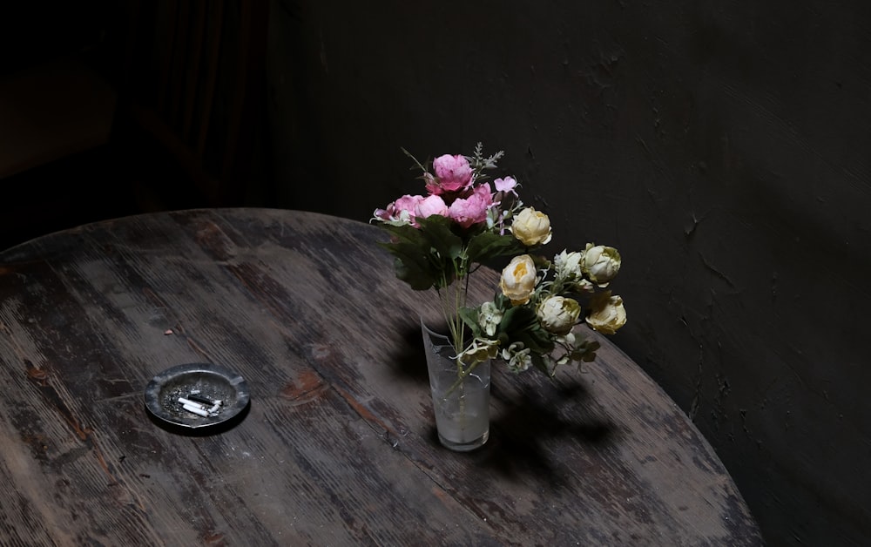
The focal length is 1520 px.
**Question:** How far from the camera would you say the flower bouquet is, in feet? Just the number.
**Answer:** 4.9

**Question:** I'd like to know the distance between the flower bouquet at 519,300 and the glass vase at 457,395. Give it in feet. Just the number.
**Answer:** 0.5

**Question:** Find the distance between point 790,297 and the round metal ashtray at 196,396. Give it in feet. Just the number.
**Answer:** 2.2

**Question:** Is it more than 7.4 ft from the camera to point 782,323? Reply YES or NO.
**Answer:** NO.

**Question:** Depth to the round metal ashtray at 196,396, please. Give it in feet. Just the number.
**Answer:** 5.5

